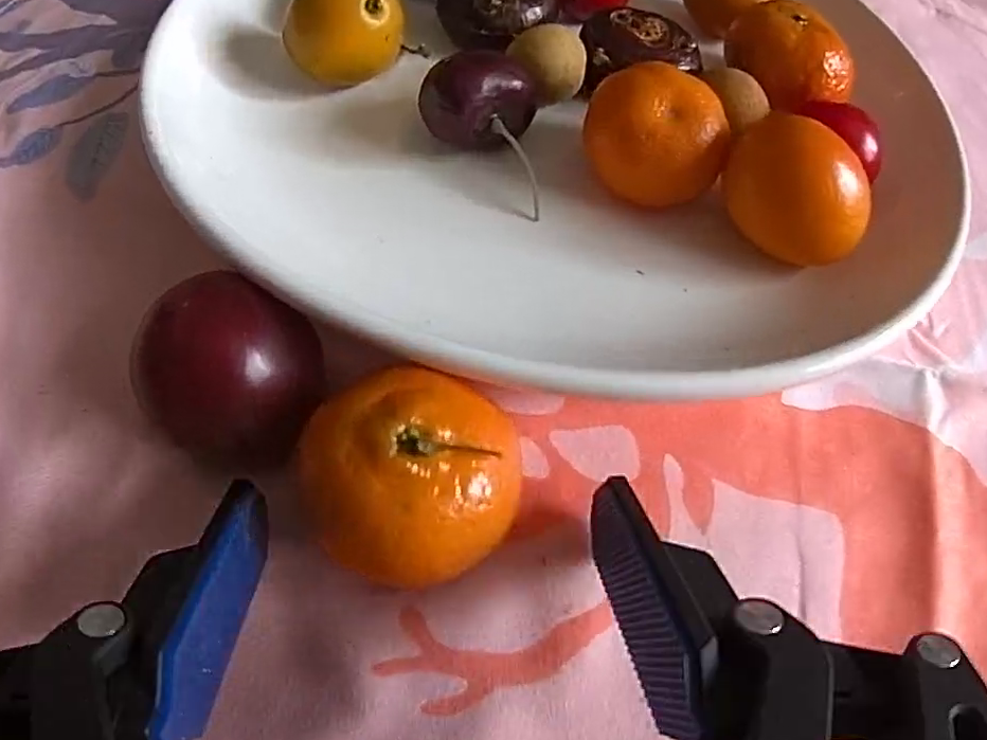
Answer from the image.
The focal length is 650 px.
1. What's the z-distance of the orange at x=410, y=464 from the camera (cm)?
9.9 centimeters
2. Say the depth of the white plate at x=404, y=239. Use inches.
6.2 inches
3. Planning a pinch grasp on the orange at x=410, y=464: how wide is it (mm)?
37 millimeters
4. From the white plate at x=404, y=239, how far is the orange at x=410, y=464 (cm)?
7.3 centimeters
